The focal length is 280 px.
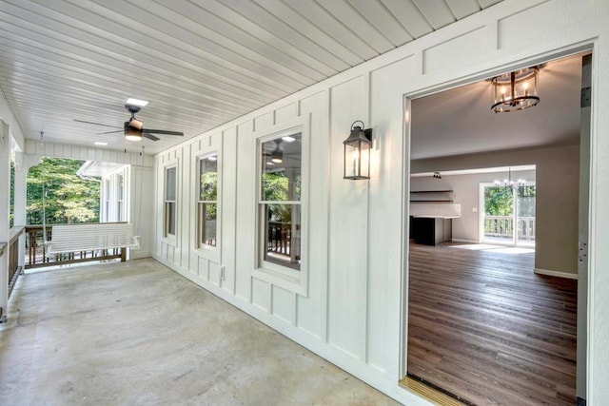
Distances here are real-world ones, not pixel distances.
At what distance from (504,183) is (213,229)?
9.30m

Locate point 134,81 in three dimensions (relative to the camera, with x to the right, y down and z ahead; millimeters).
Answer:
(-1670, -1197, 2711)

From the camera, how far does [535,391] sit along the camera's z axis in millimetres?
2088

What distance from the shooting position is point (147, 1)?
162 cm

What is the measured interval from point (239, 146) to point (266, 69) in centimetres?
151

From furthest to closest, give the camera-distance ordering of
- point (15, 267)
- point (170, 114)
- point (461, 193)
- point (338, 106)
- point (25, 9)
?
point (461, 193) > point (15, 267) > point (170, 114) > point (338, 106) > point (25, 9)

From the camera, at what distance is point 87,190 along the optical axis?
12383mm

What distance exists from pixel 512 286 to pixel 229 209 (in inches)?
189

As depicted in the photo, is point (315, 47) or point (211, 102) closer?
point (315, 47)

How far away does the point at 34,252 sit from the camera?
225 inches

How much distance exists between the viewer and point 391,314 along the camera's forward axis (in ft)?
6.89

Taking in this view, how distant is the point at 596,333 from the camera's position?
4.44 ft

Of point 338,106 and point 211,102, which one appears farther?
point 211,102

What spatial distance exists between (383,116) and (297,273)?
6.05 feet

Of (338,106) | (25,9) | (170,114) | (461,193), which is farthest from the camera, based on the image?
(461,193)

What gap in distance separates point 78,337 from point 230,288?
1689 millimetres

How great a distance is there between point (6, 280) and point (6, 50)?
9.47 feet

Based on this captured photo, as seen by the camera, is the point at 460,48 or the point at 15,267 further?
the point at 15,267

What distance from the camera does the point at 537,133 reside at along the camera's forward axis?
4.66m

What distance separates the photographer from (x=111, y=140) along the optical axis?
535cm

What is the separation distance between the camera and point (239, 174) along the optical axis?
377cm

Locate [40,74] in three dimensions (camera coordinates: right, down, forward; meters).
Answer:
(-2.45, -1.19, 2.56)

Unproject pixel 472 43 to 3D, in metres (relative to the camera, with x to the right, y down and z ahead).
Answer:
(1.07, -1.01, 1.75)
